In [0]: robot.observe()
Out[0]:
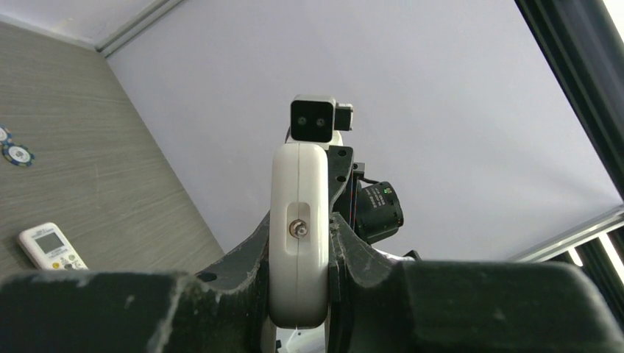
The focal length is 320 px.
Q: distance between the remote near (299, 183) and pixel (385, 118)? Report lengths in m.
0.745 m
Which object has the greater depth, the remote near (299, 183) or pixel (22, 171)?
Pixel (22, 171)
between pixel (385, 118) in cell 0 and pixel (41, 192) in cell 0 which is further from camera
Pixel (385, 118) in cell 0
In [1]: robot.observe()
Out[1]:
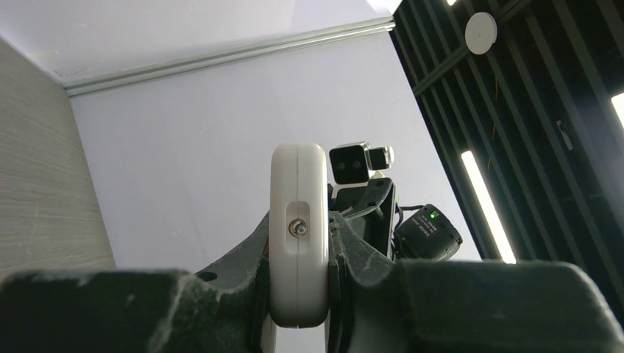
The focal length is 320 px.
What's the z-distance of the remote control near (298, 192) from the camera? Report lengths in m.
0.091 m
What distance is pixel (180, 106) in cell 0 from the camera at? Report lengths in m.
0.842 m
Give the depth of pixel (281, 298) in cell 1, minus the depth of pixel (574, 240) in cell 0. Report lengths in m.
-0.688 m
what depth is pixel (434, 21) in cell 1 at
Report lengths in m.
2.389 m
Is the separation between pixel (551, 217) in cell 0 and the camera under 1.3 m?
Yes
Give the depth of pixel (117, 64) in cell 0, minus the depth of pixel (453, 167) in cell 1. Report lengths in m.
-1.902 m
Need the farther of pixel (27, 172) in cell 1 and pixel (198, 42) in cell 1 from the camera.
Pixel (198, 42) in cell 1
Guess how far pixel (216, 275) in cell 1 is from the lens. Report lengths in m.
0.074 m
